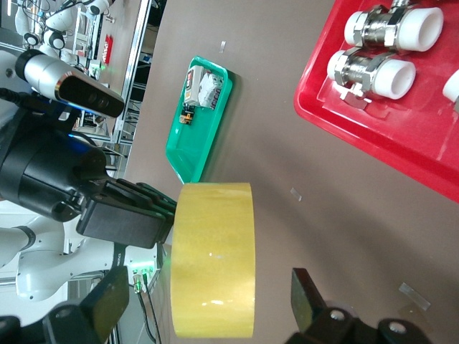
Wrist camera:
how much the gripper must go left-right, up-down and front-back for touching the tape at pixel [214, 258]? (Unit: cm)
right: 0.1, up: 0.9, forward: 0.2
